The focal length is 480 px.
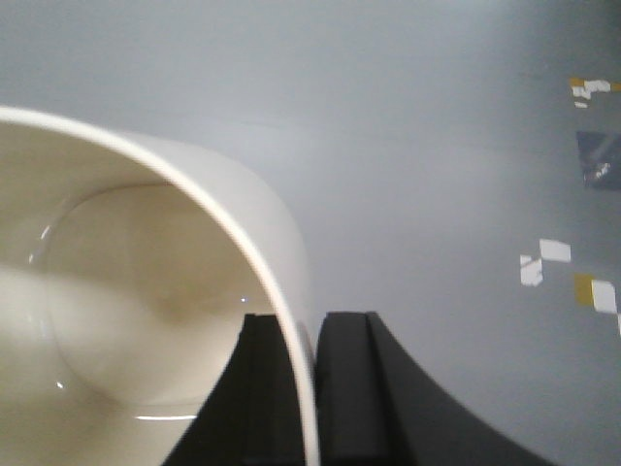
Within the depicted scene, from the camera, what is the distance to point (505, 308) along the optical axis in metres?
1.191

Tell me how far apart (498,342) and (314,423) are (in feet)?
4.039

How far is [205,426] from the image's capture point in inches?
2.96

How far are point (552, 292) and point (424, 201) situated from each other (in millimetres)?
400

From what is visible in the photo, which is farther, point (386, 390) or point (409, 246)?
point (409, 246)

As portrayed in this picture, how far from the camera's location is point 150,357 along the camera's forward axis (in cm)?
17.3

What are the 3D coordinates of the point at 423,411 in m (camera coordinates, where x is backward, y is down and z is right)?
(-0.078, 0.031, 0.018)

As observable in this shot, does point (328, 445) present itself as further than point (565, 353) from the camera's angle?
No

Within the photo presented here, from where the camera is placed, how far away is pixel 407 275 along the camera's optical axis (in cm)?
117.5

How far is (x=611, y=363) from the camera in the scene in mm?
1462

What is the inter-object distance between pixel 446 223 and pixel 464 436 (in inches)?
47.07

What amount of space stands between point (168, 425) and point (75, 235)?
0.240 ft

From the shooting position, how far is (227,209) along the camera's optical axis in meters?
0.095

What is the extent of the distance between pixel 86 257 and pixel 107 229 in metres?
0.013

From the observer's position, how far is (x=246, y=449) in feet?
0.230

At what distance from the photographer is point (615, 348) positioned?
1483mm

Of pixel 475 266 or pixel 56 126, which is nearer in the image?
pixel 56 126

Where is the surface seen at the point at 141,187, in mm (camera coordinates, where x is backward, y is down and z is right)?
(-170, -10, -60)

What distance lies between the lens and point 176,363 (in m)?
0.173

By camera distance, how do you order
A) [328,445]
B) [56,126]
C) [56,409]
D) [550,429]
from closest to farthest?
[328,445] < [56,126] < [56,409] < [550,429]

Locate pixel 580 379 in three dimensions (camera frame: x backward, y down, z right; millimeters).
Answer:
(-1238, 415, 692)

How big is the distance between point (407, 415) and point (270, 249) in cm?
4.4

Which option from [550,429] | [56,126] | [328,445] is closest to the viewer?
[328,445]
